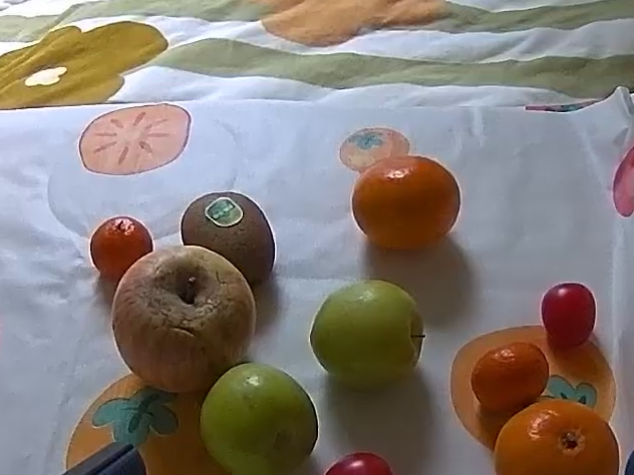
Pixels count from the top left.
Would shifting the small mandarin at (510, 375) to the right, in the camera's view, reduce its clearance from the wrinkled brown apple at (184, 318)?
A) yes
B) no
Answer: B)
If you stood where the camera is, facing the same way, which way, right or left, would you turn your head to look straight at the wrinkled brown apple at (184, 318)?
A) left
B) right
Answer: A)
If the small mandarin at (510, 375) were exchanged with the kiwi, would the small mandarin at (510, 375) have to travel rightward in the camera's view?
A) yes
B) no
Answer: B)
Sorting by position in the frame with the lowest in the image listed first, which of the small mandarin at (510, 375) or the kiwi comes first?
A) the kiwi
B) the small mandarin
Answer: B)
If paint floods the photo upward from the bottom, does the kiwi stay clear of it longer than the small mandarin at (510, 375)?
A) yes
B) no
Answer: A)
